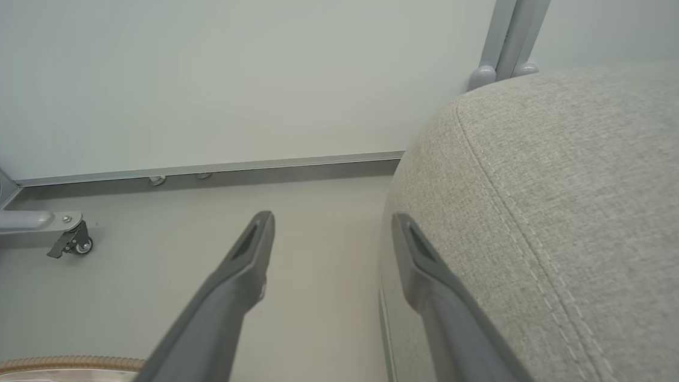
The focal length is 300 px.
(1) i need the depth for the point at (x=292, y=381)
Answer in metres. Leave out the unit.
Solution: 0.37
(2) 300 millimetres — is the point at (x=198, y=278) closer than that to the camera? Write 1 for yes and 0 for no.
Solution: 0
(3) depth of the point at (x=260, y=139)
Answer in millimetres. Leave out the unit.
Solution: 540
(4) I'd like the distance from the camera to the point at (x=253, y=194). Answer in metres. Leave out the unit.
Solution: 0.61
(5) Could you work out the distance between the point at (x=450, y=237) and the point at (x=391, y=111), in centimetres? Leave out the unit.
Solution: 38
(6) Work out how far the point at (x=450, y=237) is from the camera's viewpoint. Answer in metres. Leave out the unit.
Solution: 0.17
